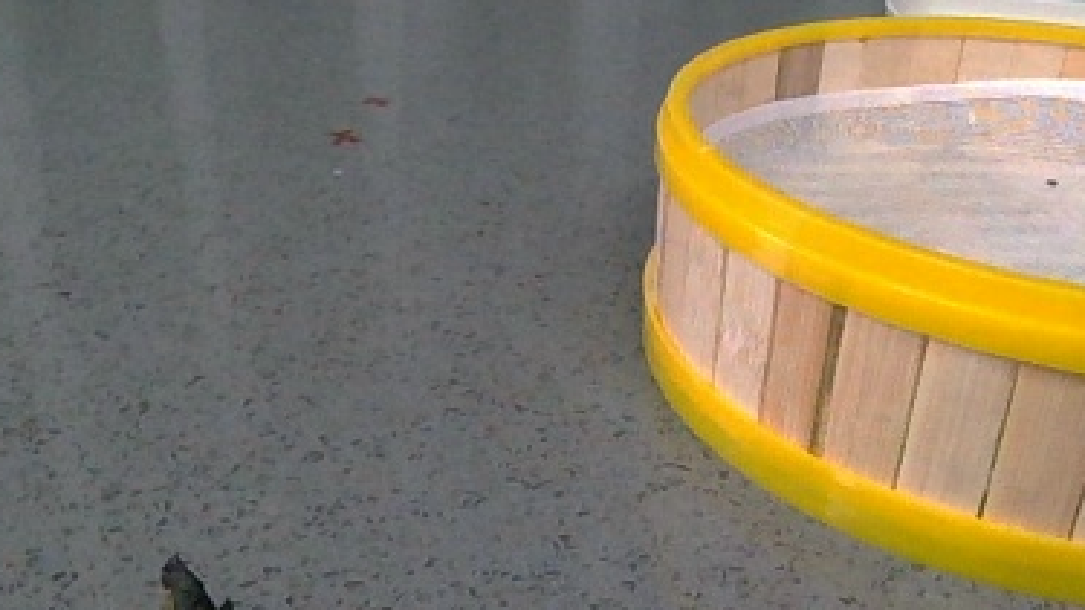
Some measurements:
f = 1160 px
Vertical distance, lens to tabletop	6.1 inches
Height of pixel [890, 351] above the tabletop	1.8 inches
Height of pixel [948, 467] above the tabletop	1.0 inches
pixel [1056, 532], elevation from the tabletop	0.6 inches
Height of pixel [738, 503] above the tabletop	0.0 inches
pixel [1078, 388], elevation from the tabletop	1.9 inches
